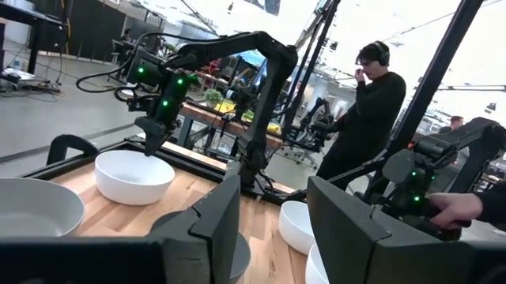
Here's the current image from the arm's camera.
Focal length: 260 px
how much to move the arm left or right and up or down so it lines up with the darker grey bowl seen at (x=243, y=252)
29 millimeters to the left / 244 millimeters down
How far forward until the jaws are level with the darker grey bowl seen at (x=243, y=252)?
223 millimeters
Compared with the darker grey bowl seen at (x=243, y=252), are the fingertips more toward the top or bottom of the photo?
top
